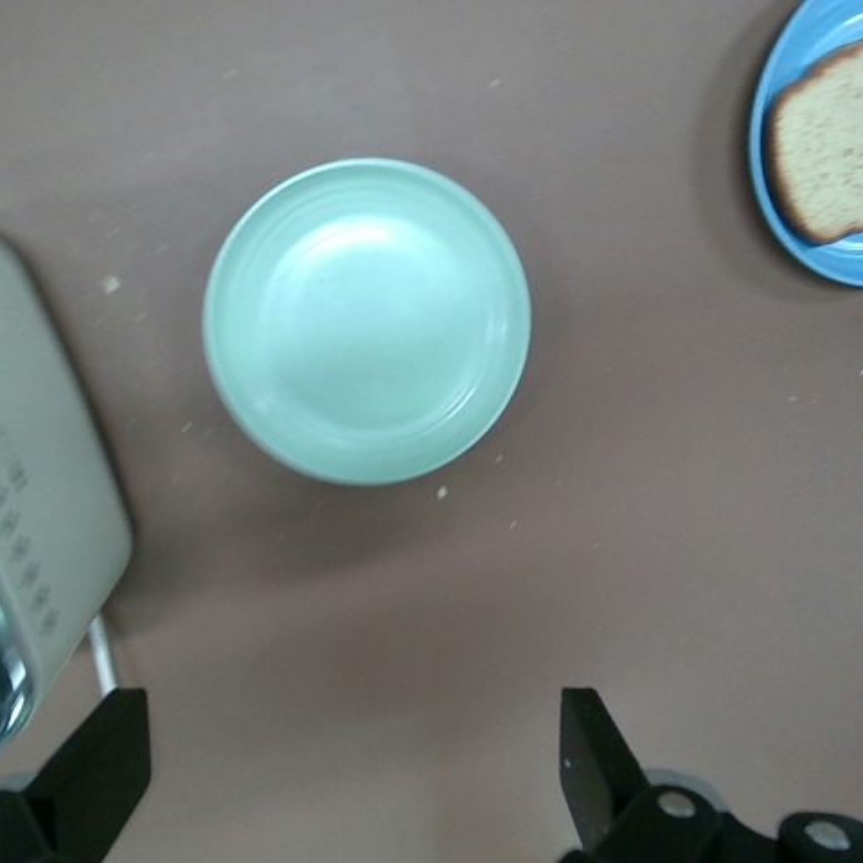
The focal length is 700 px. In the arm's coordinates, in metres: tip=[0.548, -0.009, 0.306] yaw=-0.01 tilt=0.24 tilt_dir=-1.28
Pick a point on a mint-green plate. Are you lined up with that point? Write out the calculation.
Mint-green plate: at (369, 310)
Going straight down, the gripper lands at: (350, 390)
Offset right in the image ≈ 0.014 m
Offset up in the image ≈ 0.051 m
Image right, in the arm's axes = (cos(yaw), sin(yaw)) = (cos(-0.01), sin(-0.01)) = (1.000, -0.010)
Image up, in the arm's axes = (-sin(yaw), cos(yaw)) = (0.010, 1.000)
Move = offset right × image right + offset up × image up = 0.014 × (1.000, -0.010) + 0.051 × (0.010, 1.000) = (0.015, 0.051) m
Target = tip + move = (0.548, -0.009) + (0.015, 0.051) = (0.563, 0.042) m
Distance to move = √(0.015² + 0.051²) = 0.053 m
Lined up (within 0.02 m)? 0.053 ≥ 0.02, so no
